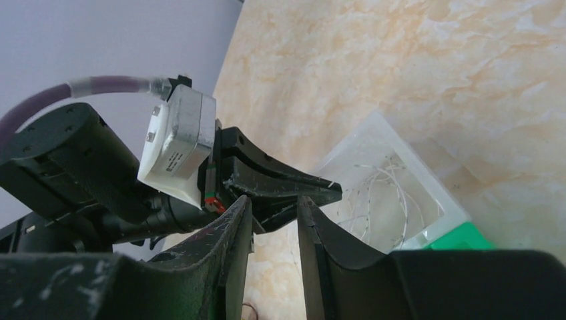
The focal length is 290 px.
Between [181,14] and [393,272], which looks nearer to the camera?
[393,272]

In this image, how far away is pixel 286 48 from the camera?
50.6cm

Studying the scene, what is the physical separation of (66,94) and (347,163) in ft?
0.824

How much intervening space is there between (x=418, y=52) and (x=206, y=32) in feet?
1.679

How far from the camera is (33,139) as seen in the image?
186 millimetres

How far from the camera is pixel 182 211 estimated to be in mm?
224

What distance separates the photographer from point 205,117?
16.2 cm

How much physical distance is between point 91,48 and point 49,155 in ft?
1.588

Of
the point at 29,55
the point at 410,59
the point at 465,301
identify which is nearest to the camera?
the point at 465,301

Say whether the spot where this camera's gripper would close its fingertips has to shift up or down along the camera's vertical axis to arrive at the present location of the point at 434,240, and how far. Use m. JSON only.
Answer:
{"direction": "down", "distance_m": 0.036}

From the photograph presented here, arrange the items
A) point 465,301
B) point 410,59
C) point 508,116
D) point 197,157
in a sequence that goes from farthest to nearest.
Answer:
point 410,59 → point 508,116 → point 197,157 → point 465,301

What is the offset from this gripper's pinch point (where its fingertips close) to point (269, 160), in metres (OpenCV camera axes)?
(-0.008, -0.022, 0.093)

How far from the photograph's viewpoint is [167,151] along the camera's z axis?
0.492ft

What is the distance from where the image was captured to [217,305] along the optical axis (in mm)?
69

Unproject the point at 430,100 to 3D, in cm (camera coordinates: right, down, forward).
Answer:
(15.8, -6.6, 30.8)

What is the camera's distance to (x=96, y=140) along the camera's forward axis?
0.631 ft

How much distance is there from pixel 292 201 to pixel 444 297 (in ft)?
0.722

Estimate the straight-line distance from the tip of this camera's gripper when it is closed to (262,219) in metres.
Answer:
0.108

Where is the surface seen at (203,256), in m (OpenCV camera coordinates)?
(-0.020, 0.024, 0.072)

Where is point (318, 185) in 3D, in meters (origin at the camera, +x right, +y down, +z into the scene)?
(0.031, 0.021, 0.255)

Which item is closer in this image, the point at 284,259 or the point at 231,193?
the point at 231,193

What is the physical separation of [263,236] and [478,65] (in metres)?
0.352

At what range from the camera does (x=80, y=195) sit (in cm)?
20.8

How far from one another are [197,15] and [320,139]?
459 mm

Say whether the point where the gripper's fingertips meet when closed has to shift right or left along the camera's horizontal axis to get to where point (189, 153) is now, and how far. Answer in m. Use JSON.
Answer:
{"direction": "left", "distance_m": 0.046}

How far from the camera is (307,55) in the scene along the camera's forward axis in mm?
463

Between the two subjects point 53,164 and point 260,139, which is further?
point 260,139
